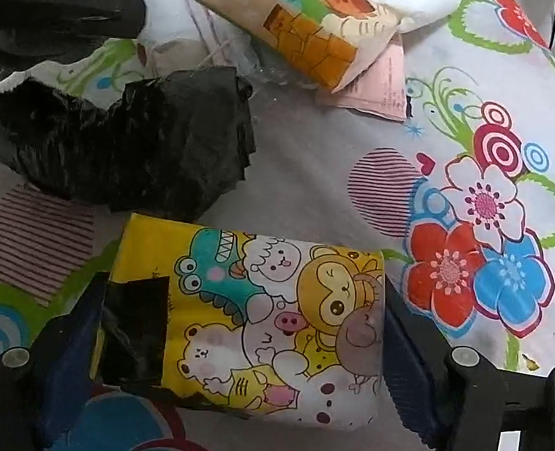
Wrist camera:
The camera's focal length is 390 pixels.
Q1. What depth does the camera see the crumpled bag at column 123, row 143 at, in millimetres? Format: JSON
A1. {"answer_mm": 115}

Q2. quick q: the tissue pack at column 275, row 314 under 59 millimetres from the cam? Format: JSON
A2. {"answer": false}

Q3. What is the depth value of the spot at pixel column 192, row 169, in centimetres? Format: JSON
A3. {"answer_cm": 11.5}

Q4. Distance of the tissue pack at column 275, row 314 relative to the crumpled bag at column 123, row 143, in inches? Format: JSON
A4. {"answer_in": 2.8}

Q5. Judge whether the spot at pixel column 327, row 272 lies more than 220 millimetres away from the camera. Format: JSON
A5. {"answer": false}

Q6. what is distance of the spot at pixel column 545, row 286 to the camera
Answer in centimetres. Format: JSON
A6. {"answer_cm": 12.6}

